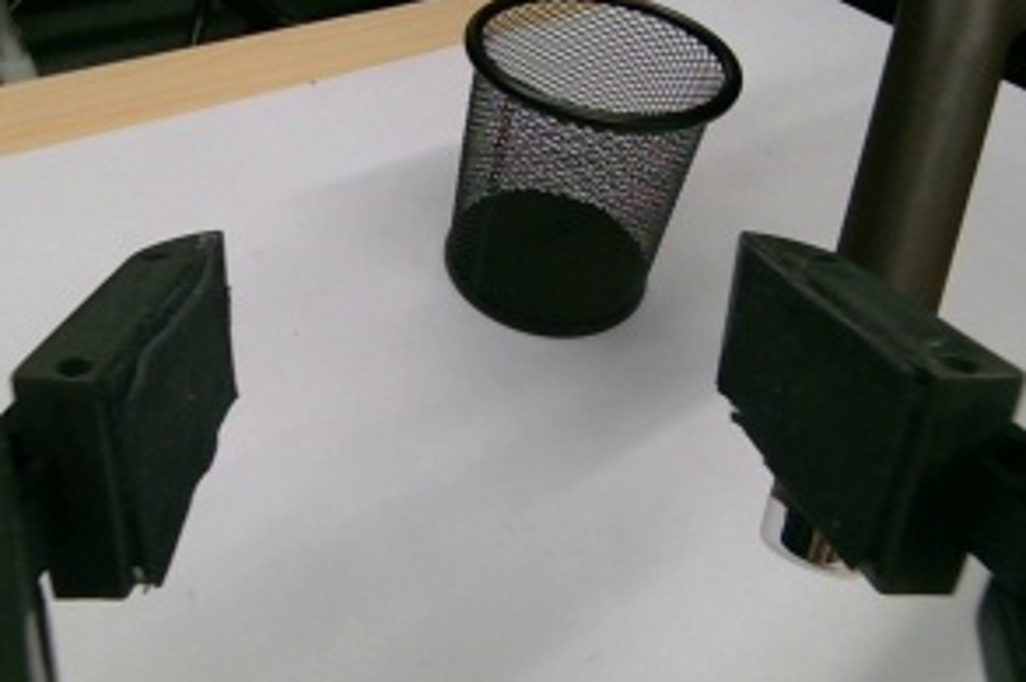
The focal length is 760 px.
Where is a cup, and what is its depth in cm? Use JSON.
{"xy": [604, 82], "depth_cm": 29.8}
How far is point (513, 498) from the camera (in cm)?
23.9
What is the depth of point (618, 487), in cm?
24.5
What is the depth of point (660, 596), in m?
0.221
